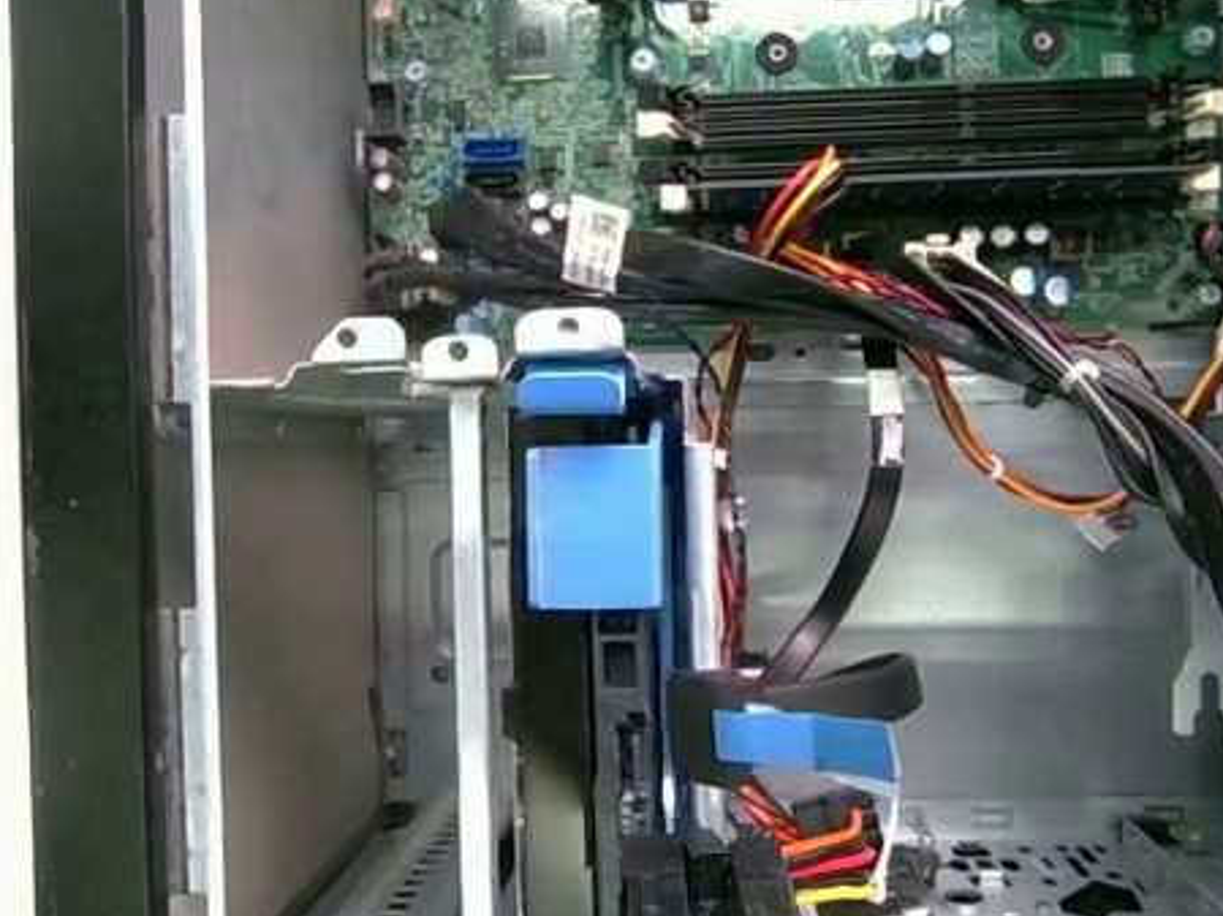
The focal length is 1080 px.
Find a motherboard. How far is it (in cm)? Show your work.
Pixel: (640, 1)
Edge pixels: (368, 59), (1221, 59)
Span in pixels = 1221 - 368 = 853 px
True span: about 24.3 cm
Distance from the camera = focal length * true span / span in pixels = 1080 * 24.3 / 853 = 30.8 cm
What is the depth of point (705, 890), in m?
0.145
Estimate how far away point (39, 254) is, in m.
0.161
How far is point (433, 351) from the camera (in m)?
0.173
